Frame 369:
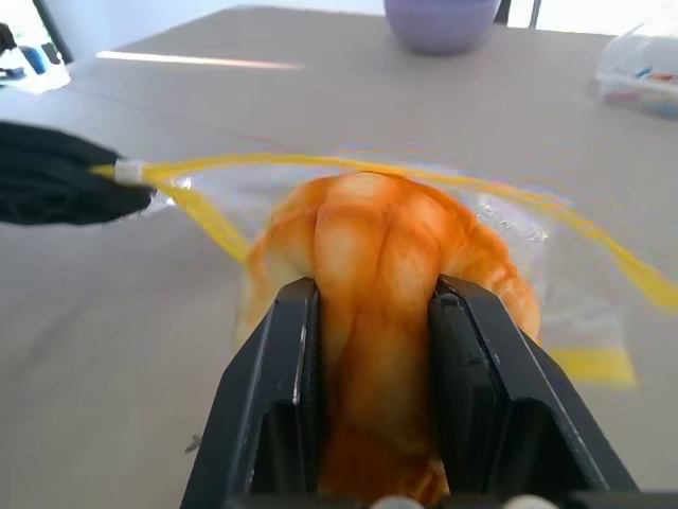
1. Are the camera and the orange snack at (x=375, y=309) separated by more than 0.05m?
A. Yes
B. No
A
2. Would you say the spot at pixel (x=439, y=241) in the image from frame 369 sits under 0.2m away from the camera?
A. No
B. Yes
B
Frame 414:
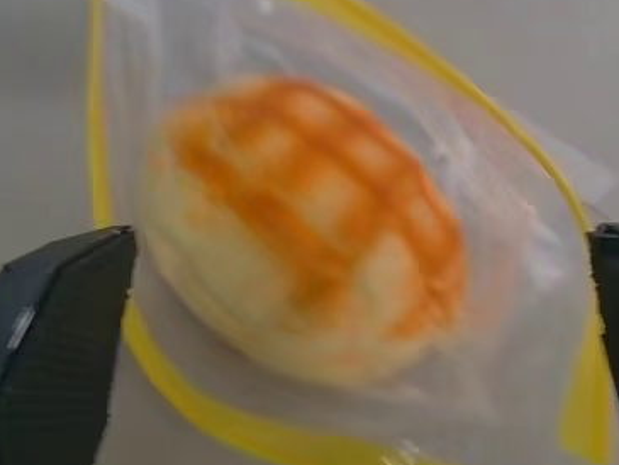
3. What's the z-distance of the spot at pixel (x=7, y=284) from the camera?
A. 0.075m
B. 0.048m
A
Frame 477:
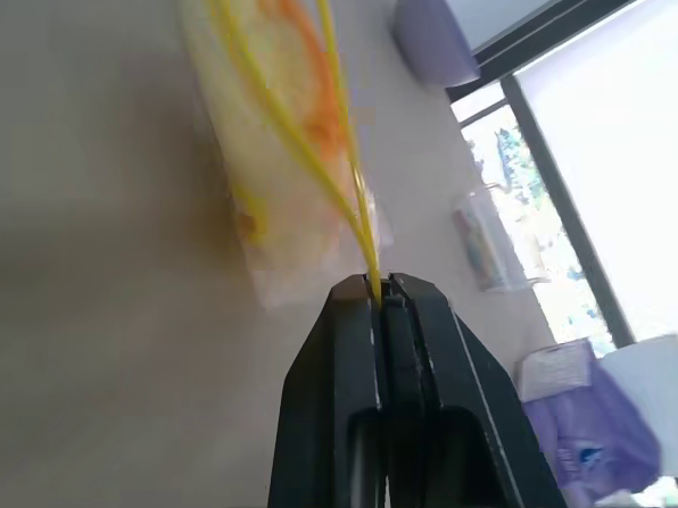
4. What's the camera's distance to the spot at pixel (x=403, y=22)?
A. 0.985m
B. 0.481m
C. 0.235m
B
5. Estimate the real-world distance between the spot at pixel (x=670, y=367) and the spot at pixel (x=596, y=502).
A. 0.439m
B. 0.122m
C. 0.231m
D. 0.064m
B
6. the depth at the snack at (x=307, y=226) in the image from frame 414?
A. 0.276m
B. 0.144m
B
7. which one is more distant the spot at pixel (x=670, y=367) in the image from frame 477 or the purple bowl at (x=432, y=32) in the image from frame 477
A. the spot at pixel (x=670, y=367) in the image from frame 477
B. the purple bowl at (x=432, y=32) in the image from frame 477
B
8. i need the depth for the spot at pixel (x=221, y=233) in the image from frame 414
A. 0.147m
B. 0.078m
A
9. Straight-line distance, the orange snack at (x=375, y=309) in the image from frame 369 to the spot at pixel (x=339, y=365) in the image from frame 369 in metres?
0.012m
